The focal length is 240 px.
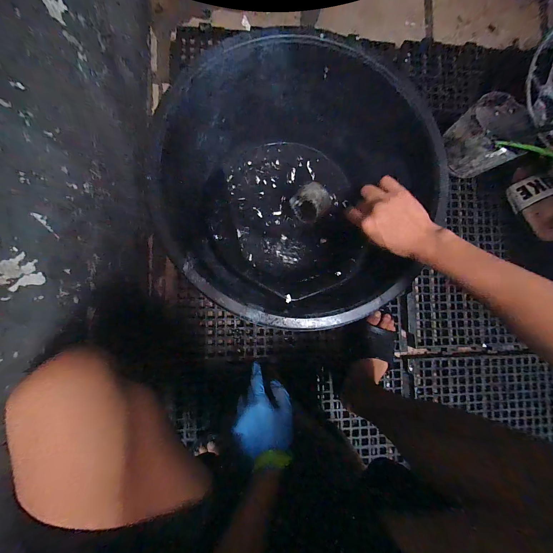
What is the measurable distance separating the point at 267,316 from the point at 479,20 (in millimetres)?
1169

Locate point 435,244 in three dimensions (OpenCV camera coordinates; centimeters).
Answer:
(21.4, -4.3, 32.9)

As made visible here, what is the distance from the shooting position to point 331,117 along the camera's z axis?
609mm

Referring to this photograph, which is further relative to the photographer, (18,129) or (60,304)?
(60,304)

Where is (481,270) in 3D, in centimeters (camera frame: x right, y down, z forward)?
(25.0, -0.8, 29.8)

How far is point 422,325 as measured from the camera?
2.258 ft

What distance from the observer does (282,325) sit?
414 millimetres

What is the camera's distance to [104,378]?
31.8 centimetres

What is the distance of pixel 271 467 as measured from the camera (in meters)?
0.396

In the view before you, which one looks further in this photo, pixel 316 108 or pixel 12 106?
pixel 316 108

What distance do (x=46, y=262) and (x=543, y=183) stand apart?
3.595 feet

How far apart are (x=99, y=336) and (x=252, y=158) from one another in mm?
533

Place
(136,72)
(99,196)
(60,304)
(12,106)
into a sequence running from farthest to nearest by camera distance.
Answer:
(136,72)
(99,196)
(60,304)
(12,106)

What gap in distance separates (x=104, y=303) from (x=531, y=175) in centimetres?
107.9

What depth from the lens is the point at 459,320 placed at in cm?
69.3

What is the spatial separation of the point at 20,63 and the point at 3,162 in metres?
0.135

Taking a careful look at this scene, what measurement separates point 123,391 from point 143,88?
0.731 meters

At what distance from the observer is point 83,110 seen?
16.09 inches

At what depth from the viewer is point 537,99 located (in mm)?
695

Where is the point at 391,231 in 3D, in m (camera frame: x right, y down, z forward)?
(0.165, -0.065, 0.350)

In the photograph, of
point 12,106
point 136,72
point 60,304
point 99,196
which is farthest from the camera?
point 136,72

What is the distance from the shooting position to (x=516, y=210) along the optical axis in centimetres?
69.2

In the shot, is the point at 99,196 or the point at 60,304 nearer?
the point at 60,304
